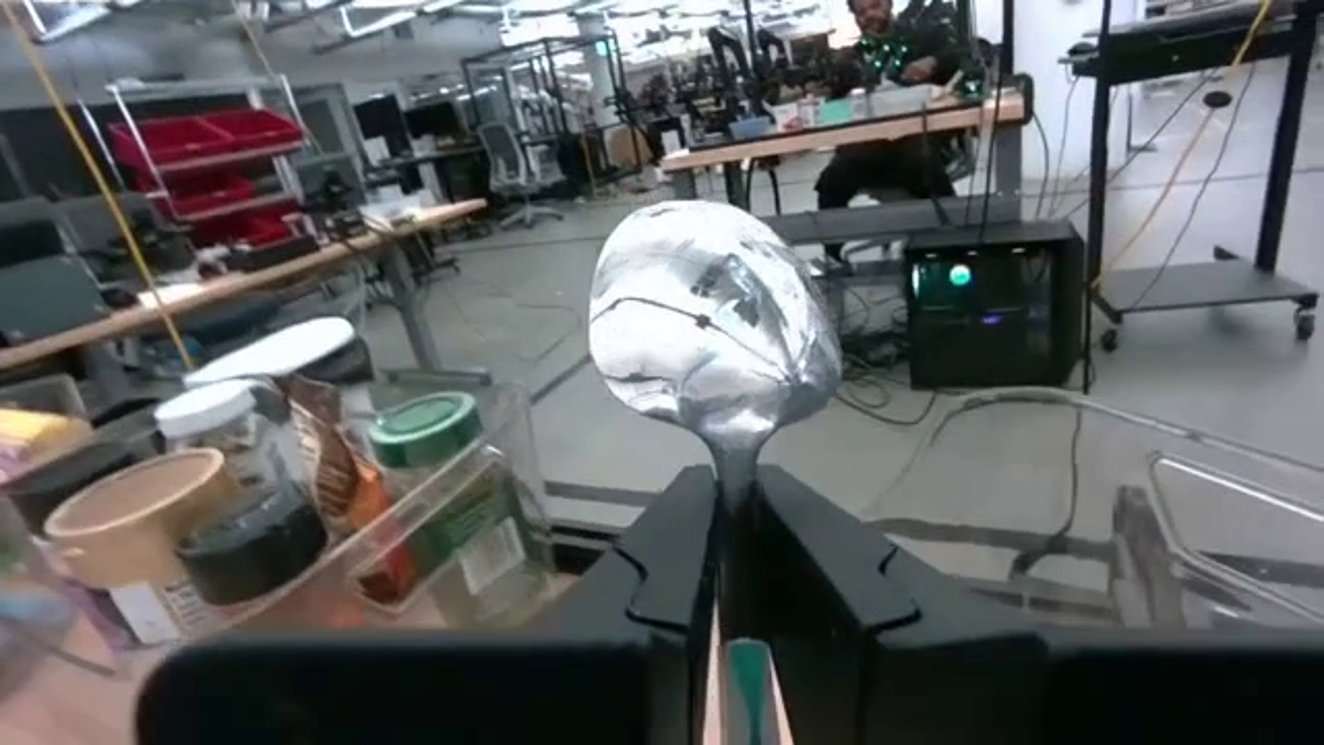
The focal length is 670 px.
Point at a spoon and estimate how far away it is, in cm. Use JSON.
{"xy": [714, 350], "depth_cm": 9.2}
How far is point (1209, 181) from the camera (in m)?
3.170
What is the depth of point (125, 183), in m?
4.419
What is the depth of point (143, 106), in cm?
460.5
